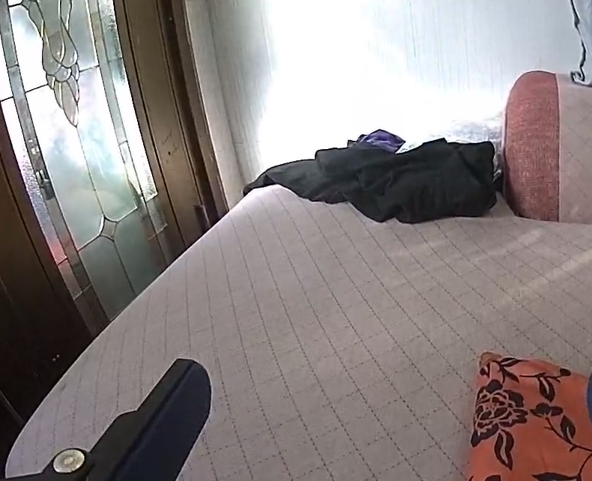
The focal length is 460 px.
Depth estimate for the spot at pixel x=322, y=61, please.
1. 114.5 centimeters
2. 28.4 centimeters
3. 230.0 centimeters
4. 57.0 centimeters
1. 114.5 centimeters
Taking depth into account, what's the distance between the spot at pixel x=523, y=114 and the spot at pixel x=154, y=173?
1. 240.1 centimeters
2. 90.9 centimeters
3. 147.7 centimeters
2. 90.9 centimeters
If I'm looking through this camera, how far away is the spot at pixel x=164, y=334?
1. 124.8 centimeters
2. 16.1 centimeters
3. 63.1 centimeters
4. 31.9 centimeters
3. 63.1 centimeters
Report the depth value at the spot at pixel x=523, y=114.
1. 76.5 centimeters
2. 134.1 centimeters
1. 76.5 centimeters
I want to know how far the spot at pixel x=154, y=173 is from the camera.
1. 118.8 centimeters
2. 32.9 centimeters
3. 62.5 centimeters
1. 118.8 centimeters
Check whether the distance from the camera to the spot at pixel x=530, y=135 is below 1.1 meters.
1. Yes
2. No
1. Yes
